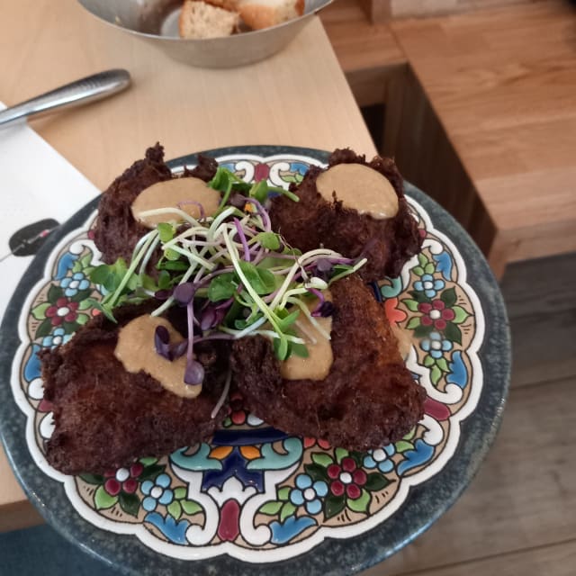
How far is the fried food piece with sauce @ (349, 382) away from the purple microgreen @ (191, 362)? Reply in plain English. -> The vector from the fried food piece with sauce @ (349, 382) to the purple microgreen @ (191, 362) has a length of 7.4 centimetres.
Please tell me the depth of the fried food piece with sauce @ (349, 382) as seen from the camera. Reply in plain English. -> The fried food piece with sauce @ (349, 382) lies at roughly 39.8 centimetres from the camera.
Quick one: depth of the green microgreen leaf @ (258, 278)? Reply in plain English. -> The green microgreen leaf @ (258, 278) appears at a camera distance of 41.1 centimetres.
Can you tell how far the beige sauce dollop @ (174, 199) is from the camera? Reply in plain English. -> The distance between the lens and the beige sauce dollop @ (174, 199) is 45.3 centimetres.
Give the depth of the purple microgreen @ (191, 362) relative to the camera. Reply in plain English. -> From where the picture was taken, the purple microgreen @ (191, 362) is about 39.9 centimetres away.
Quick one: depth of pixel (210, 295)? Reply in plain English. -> Looking through the camera, pixel (210, 295) is about 41.7 centimetres away.
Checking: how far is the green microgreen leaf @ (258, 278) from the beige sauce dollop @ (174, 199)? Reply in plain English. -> The distance separating the green microgreen leaf @ (258, 278) and the beige sauce dollop @ (174, 199) is roughly 7.5 centimetres.
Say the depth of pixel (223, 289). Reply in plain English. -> Looking through the camera, pixel (223, 289) is about 41.5 centimetres away.
